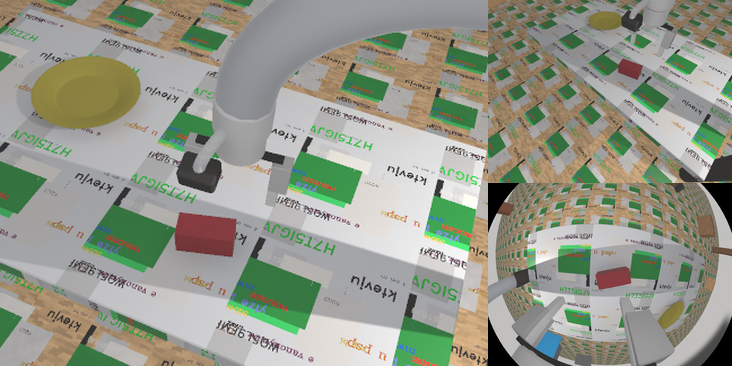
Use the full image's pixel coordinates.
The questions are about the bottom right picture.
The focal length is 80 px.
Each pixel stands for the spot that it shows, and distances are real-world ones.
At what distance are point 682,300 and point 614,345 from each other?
1.886m

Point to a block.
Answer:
[613,277]

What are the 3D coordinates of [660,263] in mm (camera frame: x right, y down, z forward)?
(174, -38, 237)

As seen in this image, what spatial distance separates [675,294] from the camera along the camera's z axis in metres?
0.275

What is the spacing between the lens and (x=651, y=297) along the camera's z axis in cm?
26.9

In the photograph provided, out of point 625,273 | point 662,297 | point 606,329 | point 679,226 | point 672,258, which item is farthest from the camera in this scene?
point 679,226

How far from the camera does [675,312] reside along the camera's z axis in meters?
0.303

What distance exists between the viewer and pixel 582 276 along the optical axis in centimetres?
23.9

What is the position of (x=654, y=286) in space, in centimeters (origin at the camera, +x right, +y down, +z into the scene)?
(16.2, 4.2, 25.7)

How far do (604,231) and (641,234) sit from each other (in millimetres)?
112

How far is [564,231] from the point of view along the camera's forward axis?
0.658 ft

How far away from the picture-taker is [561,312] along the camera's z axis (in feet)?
0.901

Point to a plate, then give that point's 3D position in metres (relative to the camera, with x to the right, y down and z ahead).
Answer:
[671, 315], at (0.332, 0.222, 0.305)

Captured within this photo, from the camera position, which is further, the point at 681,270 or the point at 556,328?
the point at 556,328

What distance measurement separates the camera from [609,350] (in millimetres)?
1426

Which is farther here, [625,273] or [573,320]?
[573,320]

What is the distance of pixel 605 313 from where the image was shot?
0.911 feet

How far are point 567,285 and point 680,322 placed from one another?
29.12 inches

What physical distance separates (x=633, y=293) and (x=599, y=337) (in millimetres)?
299
